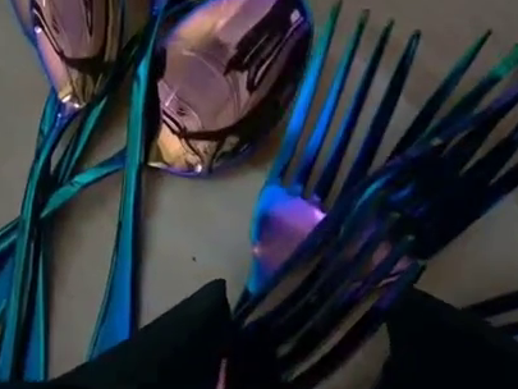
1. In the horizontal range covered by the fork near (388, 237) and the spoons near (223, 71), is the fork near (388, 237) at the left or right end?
Right
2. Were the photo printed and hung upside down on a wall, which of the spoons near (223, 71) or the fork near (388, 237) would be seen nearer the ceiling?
The fork
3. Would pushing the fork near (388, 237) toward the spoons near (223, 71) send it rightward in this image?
No
